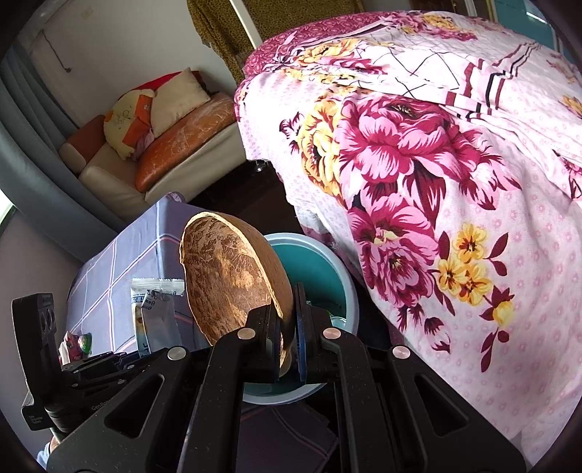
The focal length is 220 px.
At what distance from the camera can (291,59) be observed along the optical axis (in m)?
0.380

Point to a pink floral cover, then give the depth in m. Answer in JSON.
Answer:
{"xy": [437, 164], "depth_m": 0.136}

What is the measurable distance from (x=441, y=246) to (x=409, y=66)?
0.238 metres

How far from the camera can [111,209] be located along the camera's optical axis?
871 mm

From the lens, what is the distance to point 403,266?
17.3 centimetres

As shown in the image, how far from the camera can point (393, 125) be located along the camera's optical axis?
0.170 m

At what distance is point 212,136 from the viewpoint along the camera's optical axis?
913 mm

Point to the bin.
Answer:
(320, 262)

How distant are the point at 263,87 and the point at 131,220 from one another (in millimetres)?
988

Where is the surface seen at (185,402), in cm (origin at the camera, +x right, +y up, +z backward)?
(-3.3, -5.3, -5.1)

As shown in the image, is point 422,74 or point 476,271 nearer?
point 476,271

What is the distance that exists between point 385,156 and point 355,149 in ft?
0.118

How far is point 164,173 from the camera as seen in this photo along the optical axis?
917mm

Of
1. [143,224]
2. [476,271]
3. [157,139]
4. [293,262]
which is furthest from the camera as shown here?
[157,139]

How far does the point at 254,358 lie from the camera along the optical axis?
2.74 inches

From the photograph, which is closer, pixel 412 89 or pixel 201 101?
pixel 412 89

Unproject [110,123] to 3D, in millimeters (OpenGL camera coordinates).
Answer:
(-1094, 690, -932)

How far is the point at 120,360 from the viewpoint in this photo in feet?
0.492

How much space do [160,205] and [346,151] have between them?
407 millimetres

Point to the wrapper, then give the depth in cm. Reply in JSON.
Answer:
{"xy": [153, 313], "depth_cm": 18.0}
